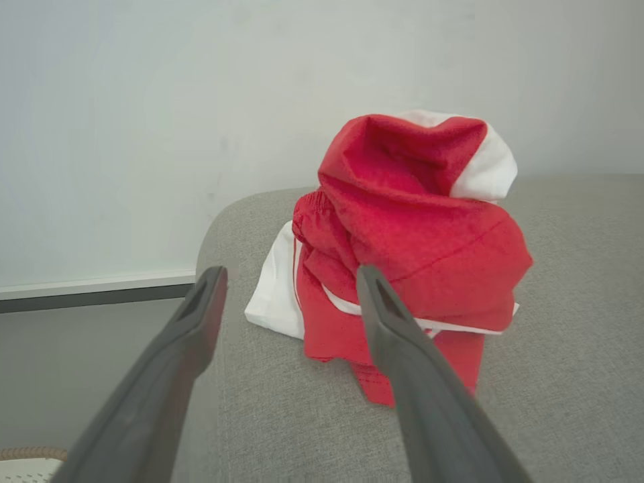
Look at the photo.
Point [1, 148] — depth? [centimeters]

~46.0 cm

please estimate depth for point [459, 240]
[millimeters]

~188 mm

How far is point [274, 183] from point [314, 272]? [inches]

~15.3 in

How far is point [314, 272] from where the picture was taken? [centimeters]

~23.3 cm

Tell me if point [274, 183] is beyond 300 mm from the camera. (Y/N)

Y

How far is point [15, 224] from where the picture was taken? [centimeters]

~52.9 cm

